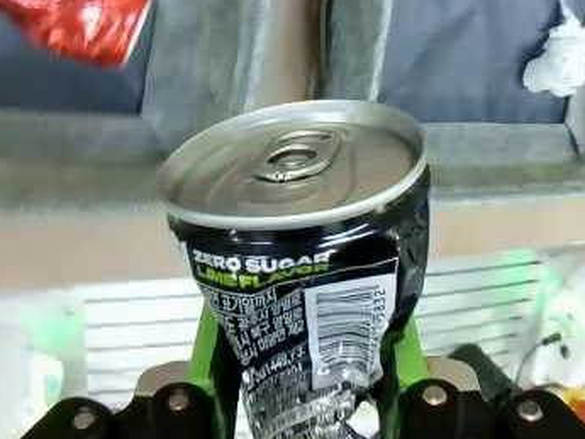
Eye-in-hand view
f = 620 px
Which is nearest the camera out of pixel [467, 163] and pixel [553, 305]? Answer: Pixel [467, 163]
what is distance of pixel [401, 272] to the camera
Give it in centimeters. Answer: About 10.9cm
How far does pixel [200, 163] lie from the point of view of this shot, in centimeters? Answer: About 11.7cm
